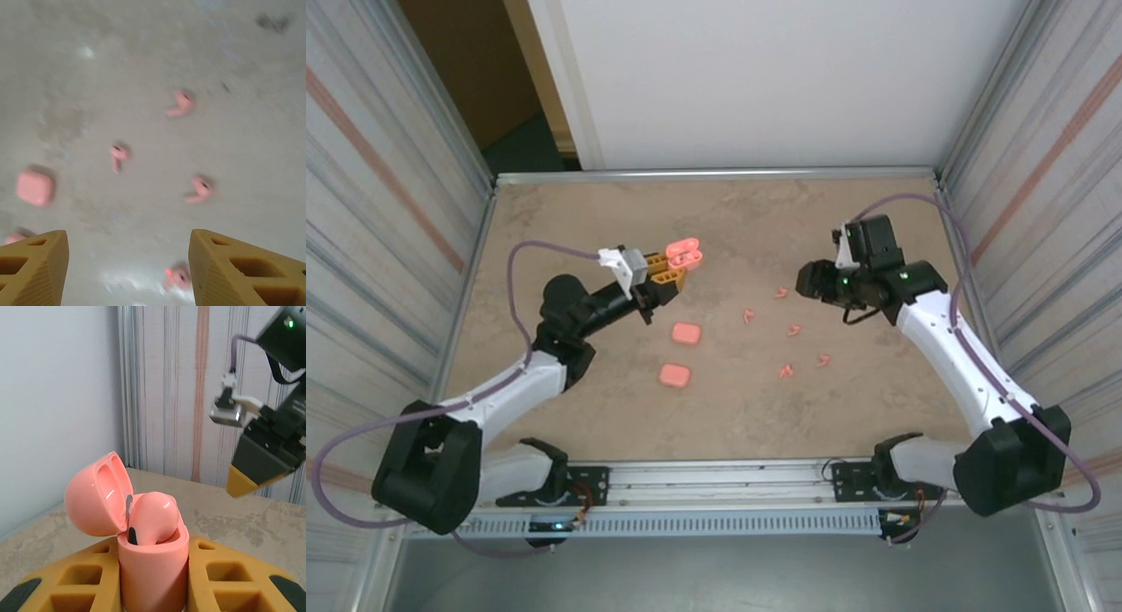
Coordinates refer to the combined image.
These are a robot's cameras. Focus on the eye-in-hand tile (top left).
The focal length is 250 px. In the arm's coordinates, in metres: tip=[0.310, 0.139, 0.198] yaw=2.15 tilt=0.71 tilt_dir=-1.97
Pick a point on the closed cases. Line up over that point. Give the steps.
Closed cases: pixel (34, 186)
Spot straight below the gripper: (207, 201)
Error right in the image ≈ -0.228 m
Error up in the image ≈ 0.012 m
Image right, in the arm's axes = (cos(yaw), sin(yaw)) = (cos(2.15), sin(2.15)) = (-0.547, 0.837)
Image up, in the arm's axes = (-sin(yaw), cos(yaw)) = (-0.837, -0.547)
Move = error right · image right + error up · image up = -0.228 · (-0.547, 0.837) + 0.012 · (-0.837, -0.547) = (0.115, -0.197) m
Target = tip + move = (0.310, 0.139) + (0.115, -0.197) = (0.425, -0.058) m
Distance to move = √(0.115² + (-0.197)²) = 0.228 m
Lined up before the move (within 0.02 m)? 0.228 ≥ 0.02, so no
